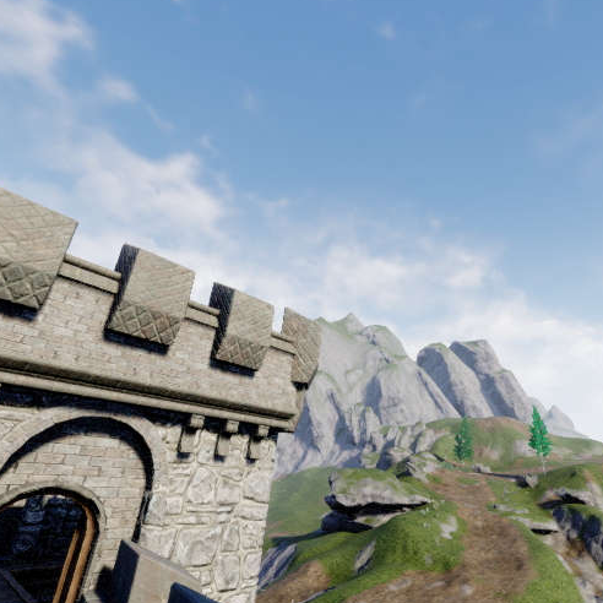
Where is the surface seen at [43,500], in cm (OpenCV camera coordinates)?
(-849, 662, 1424)

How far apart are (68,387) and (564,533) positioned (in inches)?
2260

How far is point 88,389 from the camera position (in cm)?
819

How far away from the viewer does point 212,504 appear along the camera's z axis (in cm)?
993

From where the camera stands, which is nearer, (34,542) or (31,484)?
(31,484)

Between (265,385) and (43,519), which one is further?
(43,519)

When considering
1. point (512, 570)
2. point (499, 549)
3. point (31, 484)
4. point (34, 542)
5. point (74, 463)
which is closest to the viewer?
point (31, 484)

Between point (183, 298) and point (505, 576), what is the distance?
38517 millimetres

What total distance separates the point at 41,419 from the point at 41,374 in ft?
2.87

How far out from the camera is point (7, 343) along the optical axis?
739cm

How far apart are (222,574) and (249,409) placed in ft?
12.3

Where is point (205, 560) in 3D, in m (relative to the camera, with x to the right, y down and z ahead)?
(-2.16, 5.99, 9.58)

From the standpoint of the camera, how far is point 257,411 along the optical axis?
10765mm

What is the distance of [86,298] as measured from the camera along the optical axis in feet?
27.4

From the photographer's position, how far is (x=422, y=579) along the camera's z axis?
34397mm

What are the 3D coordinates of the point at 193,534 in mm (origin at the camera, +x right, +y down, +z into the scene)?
(-2423, 5344, 9489)

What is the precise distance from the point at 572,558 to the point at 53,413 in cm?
5368

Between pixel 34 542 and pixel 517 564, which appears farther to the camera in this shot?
pixel 517 564

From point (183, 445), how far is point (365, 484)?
50.0m

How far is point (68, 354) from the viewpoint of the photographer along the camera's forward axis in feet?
26.2

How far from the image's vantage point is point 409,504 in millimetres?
50603

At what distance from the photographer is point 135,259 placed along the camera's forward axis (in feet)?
28.5

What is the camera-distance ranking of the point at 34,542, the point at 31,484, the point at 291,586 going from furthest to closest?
1. the point at 291,586
2. the point at 34,542
3. the point at 31,484
